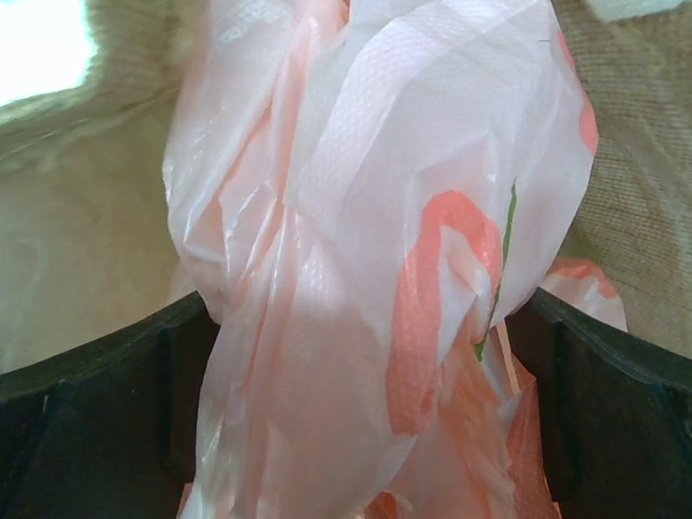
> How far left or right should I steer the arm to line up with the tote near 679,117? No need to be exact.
Right by 3 in.
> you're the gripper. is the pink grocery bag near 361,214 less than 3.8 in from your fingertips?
Yes.
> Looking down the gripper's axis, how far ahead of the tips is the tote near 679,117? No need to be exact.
1 in.
